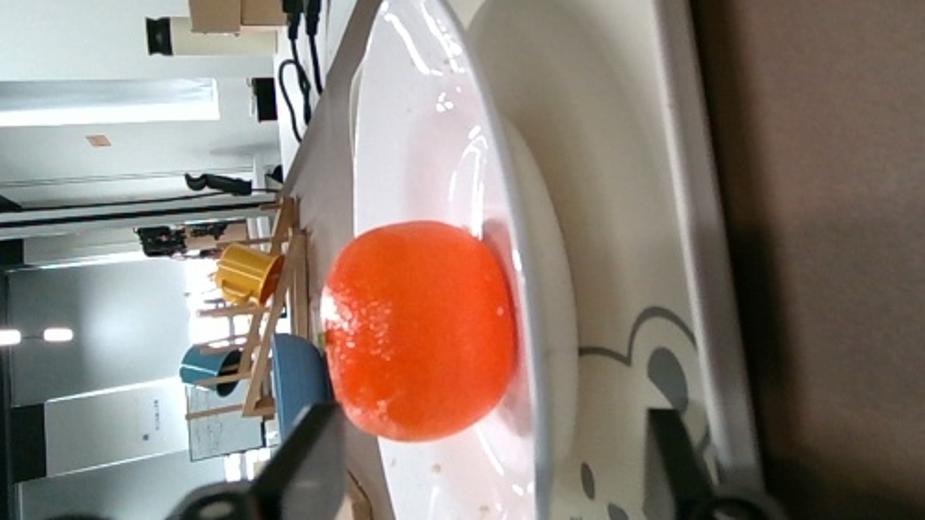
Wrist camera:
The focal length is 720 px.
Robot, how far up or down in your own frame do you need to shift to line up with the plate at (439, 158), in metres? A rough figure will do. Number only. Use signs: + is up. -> +0.05
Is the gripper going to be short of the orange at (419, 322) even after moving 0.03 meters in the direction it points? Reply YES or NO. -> YES
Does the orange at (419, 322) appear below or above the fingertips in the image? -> above
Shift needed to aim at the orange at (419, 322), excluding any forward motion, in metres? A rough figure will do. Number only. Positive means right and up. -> (-0.03, +0.01)
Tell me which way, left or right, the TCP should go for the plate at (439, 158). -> left
